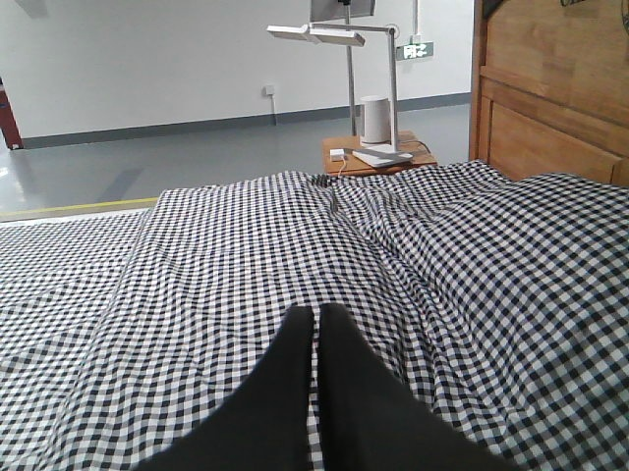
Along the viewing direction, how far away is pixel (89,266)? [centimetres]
about 122.0 cm
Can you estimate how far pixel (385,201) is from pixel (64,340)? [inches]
about 31.0 in
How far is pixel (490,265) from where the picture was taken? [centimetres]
about 78.3 cm
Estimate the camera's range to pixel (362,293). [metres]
about 0.842 m
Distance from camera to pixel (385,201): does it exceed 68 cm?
yes
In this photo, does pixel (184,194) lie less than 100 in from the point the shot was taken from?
yes
